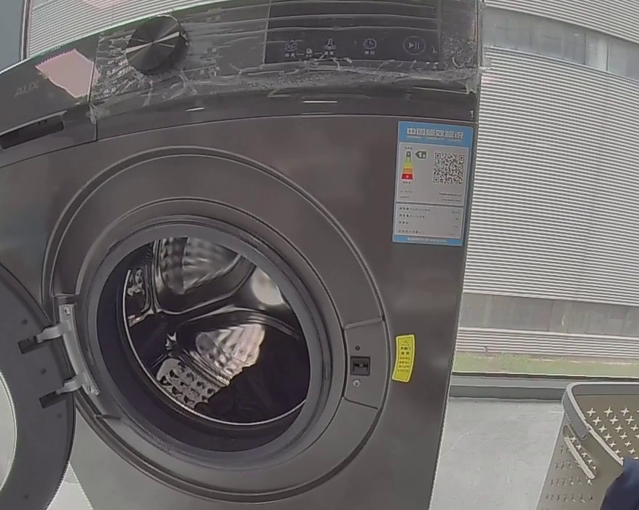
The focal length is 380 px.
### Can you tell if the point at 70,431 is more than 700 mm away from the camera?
No.

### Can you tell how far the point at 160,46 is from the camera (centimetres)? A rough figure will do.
Roughly 34 cm from the viewpoint.

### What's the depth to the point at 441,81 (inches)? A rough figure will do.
Roughly 12 in from the viewpoint.

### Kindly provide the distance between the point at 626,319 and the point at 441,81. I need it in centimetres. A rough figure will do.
It's about 125 cm.

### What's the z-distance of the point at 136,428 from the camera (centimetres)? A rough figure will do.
Estimated at 46 cm.

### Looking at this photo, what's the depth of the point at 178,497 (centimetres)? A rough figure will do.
Estimated at 48 cm.

